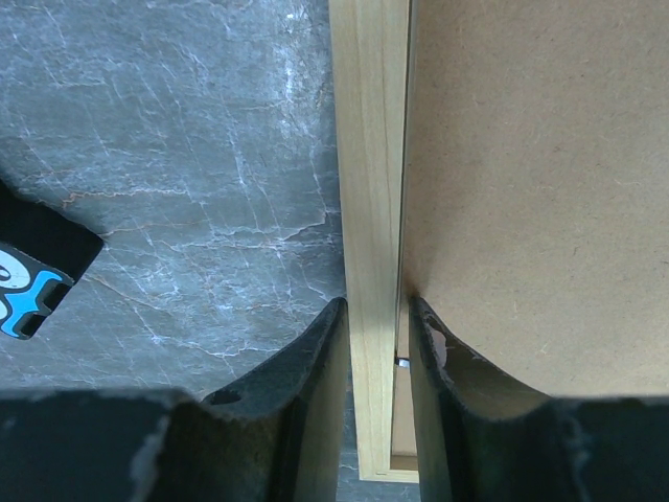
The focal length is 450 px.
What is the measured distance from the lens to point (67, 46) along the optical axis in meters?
0.11

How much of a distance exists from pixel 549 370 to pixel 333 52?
0.478 feet

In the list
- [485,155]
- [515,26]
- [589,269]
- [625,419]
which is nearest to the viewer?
[625,419]

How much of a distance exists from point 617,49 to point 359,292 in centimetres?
9.4

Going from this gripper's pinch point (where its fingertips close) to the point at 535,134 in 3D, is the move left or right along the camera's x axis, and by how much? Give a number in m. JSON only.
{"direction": "right", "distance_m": 0.037}

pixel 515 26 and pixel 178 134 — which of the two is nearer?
pixel 515 26

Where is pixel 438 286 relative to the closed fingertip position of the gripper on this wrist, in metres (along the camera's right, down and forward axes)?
(0.021, -0.007, 0.002)

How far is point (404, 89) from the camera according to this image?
10.1 cm

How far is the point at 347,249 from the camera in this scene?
0.13 meters

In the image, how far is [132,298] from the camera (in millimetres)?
175

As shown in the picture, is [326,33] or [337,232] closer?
[326,33]

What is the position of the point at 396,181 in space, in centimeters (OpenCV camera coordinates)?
(1.6, -1.8, 11.6)

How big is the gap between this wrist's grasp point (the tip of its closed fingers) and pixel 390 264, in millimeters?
20

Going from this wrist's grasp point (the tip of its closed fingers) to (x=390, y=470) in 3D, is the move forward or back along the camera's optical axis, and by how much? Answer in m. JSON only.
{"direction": "forward", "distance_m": 0.076}

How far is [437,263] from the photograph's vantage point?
0.14m

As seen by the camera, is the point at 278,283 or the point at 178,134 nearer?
the point at 178,134

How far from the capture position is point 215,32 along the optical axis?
0.11 meters

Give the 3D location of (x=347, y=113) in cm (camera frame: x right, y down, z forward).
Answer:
(0.3, -3.2, 10.7)

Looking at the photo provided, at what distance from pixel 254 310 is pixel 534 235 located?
0.334ft

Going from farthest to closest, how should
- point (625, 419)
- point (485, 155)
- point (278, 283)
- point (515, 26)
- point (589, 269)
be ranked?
point (278, 283), point (589, 269), point (485, 155), point (515, 26), point (625, 419)

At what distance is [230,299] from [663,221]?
14.4cm

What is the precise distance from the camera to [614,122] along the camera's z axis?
10.5cm

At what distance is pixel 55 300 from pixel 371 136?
11.7 cm

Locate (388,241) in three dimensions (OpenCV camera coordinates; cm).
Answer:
(1.6, -0.3, 13.0)

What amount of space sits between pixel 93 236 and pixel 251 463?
0.417 feet

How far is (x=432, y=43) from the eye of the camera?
0.10 metres

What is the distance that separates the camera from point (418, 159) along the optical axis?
119 mm
